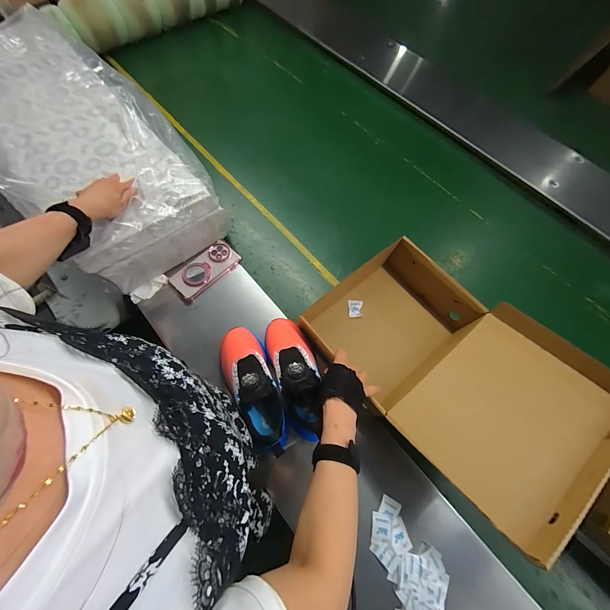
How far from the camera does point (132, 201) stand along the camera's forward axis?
555 millimetres

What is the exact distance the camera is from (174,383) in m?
0.28

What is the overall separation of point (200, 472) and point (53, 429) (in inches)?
4.25

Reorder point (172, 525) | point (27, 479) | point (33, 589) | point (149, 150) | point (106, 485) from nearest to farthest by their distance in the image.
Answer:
point (33, 589) < point (27, 479) < point (106, 485) < point (172, 525) < point (149, 150)

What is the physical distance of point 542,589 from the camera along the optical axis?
1.558 ft

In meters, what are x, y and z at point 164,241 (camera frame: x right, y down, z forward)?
(-0.289, -0.130, 0.577)

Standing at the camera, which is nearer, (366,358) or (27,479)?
(27,479)

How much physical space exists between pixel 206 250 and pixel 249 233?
0.423ft

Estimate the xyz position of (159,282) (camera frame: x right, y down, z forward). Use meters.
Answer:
(-0.328, -0.052, 0.631)

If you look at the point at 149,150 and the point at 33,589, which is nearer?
the point at 33,589

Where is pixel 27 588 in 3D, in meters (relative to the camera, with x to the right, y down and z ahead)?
(-0.115, 0.118, 0.116)

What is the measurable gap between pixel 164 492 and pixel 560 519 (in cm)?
50.2

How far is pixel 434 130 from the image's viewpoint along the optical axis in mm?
919

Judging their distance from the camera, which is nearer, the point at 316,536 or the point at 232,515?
the point at 232,515

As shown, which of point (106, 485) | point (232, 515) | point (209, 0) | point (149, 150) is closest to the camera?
point (106, 485)

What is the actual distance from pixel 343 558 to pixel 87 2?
4.932 ft

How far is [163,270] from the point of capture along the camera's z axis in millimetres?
632

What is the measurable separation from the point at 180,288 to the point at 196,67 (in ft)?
3.25

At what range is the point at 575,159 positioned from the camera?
0.87 metres

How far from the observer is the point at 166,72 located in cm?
103.9

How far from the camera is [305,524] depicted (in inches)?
12.07

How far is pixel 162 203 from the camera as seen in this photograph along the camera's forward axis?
0.55 meters

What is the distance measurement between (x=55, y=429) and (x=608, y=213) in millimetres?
1263
